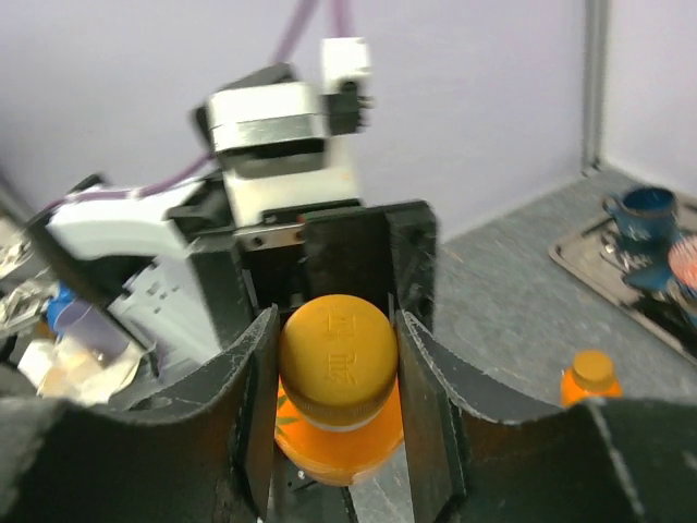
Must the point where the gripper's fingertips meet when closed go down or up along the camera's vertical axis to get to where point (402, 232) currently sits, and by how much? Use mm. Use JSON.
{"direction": "up", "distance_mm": 34}

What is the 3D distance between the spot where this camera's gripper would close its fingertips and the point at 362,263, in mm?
59

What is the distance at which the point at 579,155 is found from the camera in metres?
0.926

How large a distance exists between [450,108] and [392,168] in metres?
0.150

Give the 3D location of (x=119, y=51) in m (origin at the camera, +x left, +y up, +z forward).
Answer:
(0.320, 0.297, 0.594)

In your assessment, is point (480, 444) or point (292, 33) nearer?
point (480, 444)

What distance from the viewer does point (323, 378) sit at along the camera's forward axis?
0.131 m

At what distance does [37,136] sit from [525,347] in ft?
2.576

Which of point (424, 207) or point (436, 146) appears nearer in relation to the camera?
point (424, 207)

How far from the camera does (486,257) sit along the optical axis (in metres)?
0.791

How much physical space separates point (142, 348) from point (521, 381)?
70.3 cm

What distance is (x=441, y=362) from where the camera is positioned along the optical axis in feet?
0.321

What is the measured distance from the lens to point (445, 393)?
0.263 ft

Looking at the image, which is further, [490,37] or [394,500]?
[490,37]

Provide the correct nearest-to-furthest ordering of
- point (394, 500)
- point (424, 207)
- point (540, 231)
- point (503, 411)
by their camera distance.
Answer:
point (503, 411) < point (424, 207) < point (394, 500) < point (540, 231)

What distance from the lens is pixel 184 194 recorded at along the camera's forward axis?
0.333 metres

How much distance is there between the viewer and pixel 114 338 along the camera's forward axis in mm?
859

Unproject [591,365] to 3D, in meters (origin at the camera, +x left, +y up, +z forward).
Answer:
(-0.264, -0.111, 0.453)

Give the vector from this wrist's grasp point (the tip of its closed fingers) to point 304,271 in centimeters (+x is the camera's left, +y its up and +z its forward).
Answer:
(1.9, 1.6, 5.8)

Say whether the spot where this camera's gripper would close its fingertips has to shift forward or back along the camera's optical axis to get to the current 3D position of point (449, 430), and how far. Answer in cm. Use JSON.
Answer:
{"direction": "back", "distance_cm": 7.4}

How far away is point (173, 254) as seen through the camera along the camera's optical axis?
36.5cm

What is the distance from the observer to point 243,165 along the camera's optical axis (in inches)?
6.78

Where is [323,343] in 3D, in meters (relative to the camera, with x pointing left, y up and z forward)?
(0.007, -0.026, 0.135)

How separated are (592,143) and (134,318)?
92.2 cm

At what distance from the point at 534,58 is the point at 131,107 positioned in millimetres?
698

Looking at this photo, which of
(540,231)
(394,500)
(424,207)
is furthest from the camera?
(540,231)

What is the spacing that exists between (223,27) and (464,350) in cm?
60.0
